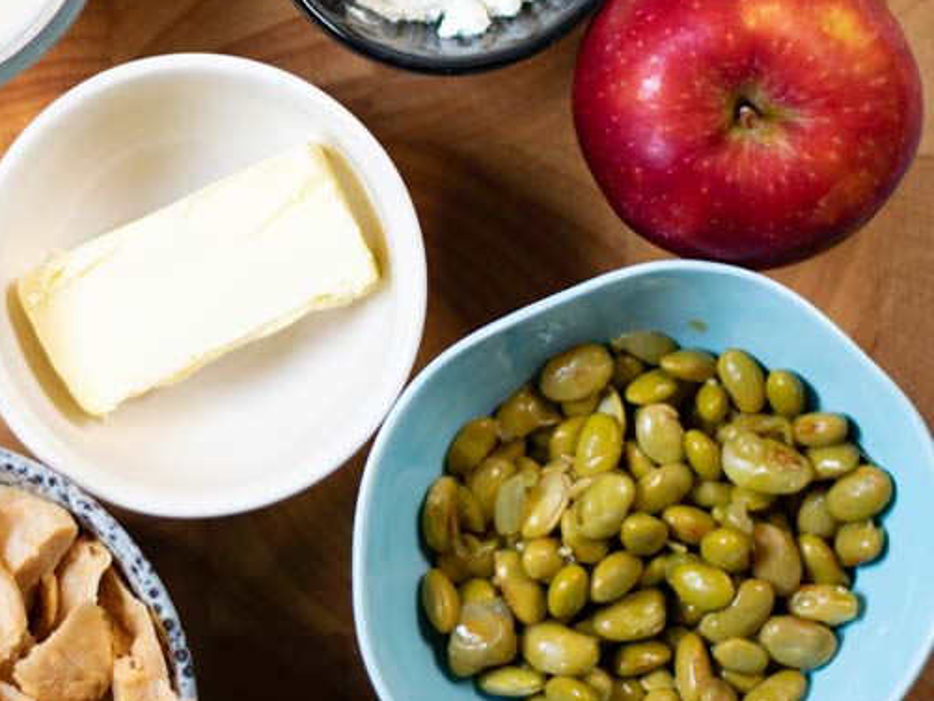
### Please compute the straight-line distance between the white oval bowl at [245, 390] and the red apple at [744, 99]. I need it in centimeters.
~13.9 cm

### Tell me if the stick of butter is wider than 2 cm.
yes

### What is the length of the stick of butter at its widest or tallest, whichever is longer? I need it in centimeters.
~7.7 cm

